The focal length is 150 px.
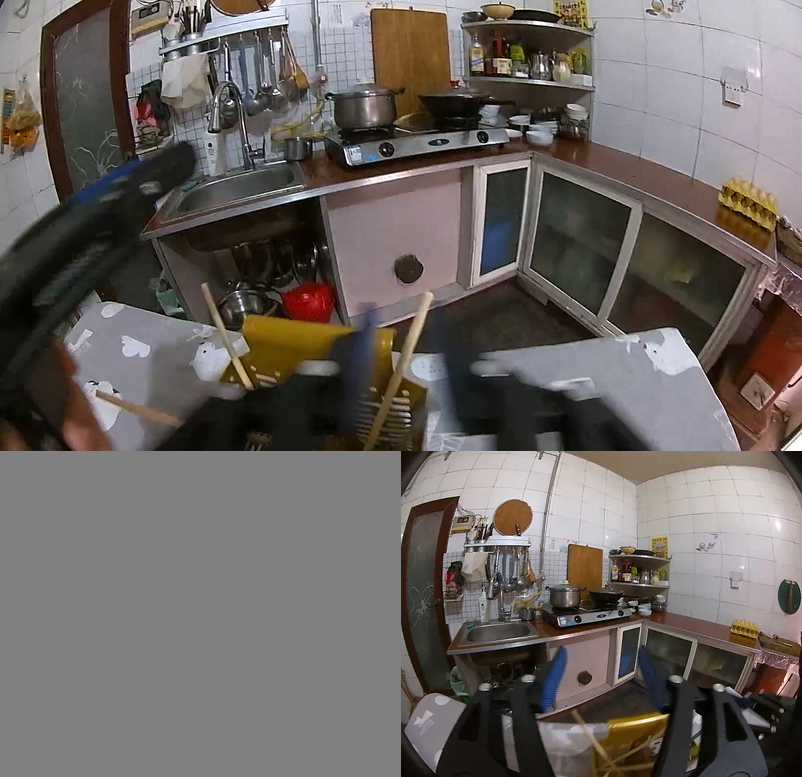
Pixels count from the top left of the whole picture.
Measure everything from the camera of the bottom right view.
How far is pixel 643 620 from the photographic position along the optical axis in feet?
4.620

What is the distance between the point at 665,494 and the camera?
1.547 m

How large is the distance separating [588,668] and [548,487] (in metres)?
1.771

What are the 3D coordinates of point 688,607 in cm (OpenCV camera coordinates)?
(100.0, -4.5, 157.6)

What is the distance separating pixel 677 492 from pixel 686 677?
2.149m

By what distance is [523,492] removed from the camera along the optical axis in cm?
99.7

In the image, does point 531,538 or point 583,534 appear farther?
point 583,534

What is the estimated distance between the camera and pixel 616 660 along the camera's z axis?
1295 mm

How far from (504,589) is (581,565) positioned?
0.819 metres

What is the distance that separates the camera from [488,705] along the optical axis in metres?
0.056

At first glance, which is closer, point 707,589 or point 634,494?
point 707,589

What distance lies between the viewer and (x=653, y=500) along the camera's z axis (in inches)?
67.44

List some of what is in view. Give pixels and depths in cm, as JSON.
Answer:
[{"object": "yellow utensil holder", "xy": [634, 731], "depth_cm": 16.0}, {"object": "sink", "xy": [501, 631], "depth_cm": 86.1}, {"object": "counter", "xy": [689, 624], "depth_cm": 126.0}]

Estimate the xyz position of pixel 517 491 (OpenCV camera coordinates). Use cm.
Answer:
(-79.2, -112.1, 95.6)

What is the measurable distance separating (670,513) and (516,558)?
186.1 cm

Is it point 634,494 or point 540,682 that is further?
point 634,494

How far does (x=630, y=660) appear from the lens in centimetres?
145.1

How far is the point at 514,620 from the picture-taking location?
43.41 inches
